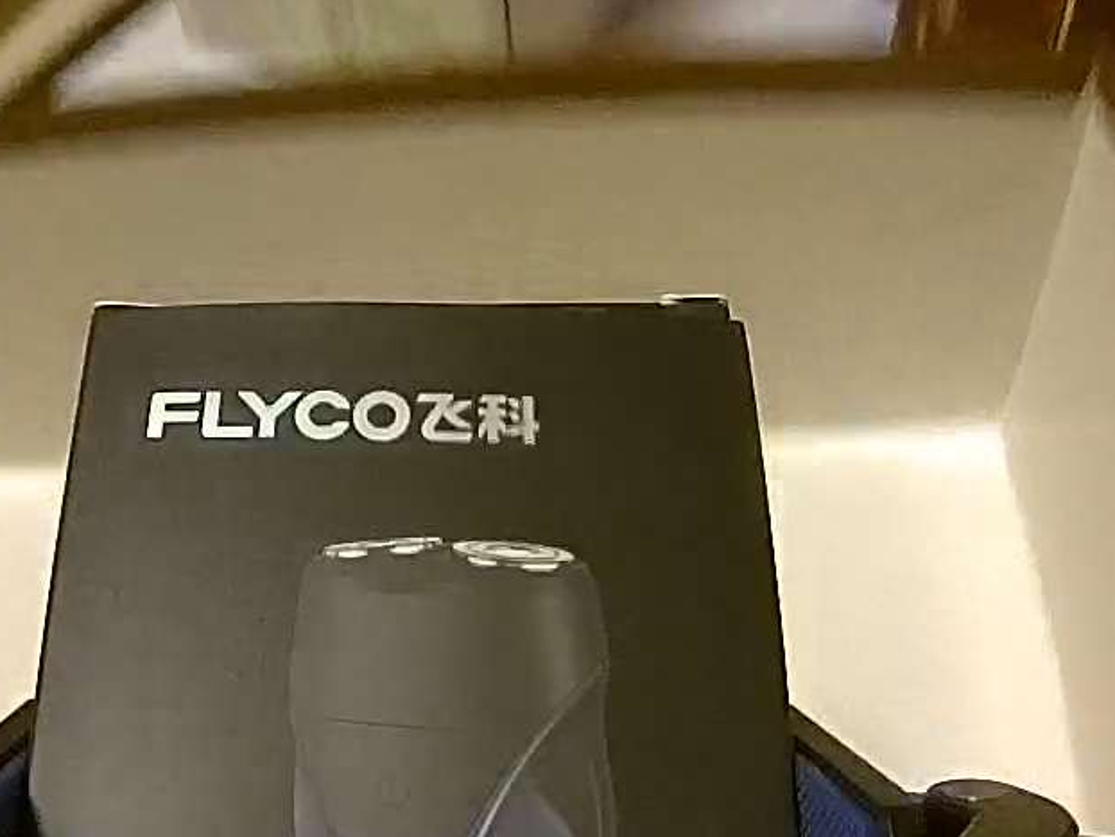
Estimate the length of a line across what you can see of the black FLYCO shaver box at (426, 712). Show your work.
Physical span ≈ 6.9 cm
Edge pixels: (38, 712), (784, 712)
Span in pixels = 784 − 38 = 746 px
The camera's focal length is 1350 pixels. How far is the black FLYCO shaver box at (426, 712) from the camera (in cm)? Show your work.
Distance from the camera = focal length × physical span ÷ span in pixels = 1350 × 6.9 ÷ 746 = 12.5 cm
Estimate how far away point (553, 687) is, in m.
0.118
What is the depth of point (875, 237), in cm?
26.9
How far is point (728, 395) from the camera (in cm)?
13.5
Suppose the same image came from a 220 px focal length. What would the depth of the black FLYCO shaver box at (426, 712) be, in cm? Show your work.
Distance from the camera = focal length × physical span ÷ span in pixels = 220 × 6.9 ÷ 746 = 2.0 cm
